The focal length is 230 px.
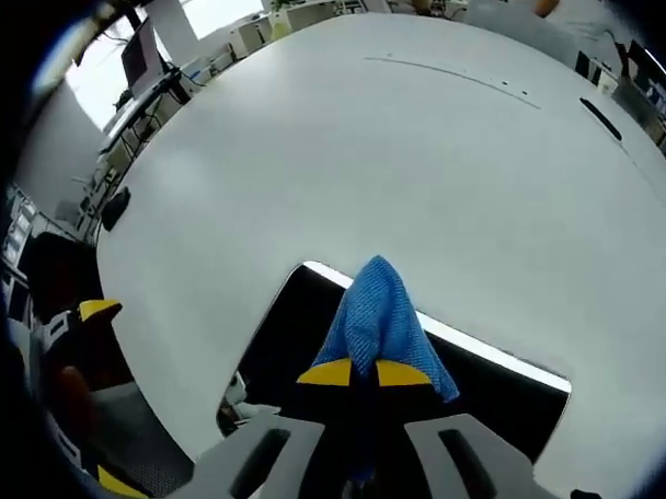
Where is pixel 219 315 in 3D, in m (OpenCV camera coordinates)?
(-0.093, 0.053, 0.165)

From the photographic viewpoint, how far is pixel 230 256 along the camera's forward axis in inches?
7.27

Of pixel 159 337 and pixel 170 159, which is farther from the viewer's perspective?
pixel 170 159

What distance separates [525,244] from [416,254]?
0.091 m

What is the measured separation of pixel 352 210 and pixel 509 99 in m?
0.304

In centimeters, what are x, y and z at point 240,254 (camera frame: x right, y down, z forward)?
(-7.8, 0.4, 18.3)

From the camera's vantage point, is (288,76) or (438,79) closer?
(438,79)

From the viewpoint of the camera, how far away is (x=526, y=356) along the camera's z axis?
99 mm

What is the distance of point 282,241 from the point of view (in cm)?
17.8

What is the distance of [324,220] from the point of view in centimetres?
17.6

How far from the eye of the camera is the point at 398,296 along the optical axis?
115 millimetres

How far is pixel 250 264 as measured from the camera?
0.579 feet

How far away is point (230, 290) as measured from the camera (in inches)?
6.75

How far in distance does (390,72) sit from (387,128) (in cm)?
15.7

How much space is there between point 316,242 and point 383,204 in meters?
0.059

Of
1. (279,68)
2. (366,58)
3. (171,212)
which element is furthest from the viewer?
(279,68)

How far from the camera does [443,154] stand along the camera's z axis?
0.178m

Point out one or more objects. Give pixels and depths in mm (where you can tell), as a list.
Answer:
- mirror (295,332)
- blue cloth (376,314): 108 mm
